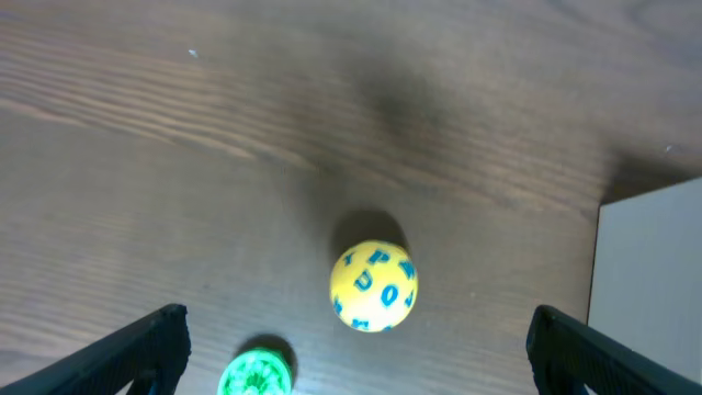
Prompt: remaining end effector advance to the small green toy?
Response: 104 mm

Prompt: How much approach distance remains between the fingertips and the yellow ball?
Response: 123 mm

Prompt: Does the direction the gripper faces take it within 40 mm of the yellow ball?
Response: no

